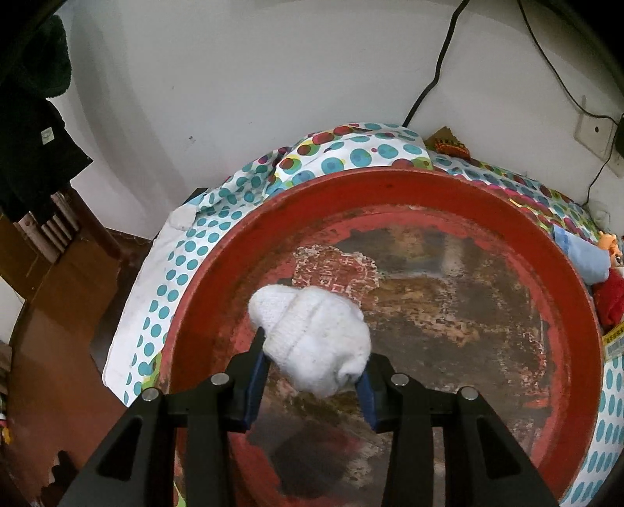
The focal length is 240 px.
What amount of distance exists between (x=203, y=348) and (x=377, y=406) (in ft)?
0.376

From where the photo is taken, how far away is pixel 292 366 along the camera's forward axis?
90 mm

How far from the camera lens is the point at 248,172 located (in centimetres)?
40.6

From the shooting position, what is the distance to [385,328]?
151 millimetres

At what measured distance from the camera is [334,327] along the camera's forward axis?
0.094 metres

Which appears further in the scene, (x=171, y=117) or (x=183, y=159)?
(x=183, y=159)

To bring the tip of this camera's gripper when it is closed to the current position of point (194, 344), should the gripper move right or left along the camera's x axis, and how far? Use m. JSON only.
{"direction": "left", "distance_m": 0.069}

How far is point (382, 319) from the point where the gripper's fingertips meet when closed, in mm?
57

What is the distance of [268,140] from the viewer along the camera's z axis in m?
0.402

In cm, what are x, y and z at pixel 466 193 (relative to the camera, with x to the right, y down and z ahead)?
(15.1, -7.2, 18.3)

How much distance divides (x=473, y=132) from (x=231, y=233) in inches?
14.14

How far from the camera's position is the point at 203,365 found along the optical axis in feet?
0.437

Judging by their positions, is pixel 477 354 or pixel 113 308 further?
pixel 113 308

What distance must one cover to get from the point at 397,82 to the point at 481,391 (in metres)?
0.367

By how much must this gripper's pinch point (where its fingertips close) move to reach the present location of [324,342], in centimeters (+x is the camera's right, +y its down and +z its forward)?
(0.7, -0.6, -4.0)

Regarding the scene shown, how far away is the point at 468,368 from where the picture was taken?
12.5 centimetres

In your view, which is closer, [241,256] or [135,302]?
[241,256]

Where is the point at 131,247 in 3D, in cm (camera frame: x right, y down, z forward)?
(-95.6, -12.2, 104.0)

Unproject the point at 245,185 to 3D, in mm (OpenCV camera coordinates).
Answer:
(-119, -162, 429)

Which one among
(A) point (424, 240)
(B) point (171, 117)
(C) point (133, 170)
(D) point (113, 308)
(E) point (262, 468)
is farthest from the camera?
(C) point (133, 170)

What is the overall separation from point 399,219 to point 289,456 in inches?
8.19

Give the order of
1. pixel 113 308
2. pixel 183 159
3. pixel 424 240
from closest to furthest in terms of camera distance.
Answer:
pixel 424 240, pixel 113 308, pixel 183 159

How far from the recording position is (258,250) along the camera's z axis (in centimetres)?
18.3

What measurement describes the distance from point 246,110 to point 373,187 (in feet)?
1.034

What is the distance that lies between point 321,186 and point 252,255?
8.1cm

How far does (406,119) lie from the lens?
284 mm

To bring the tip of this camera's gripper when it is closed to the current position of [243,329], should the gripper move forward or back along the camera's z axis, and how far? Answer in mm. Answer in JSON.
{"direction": "forward", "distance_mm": 30}
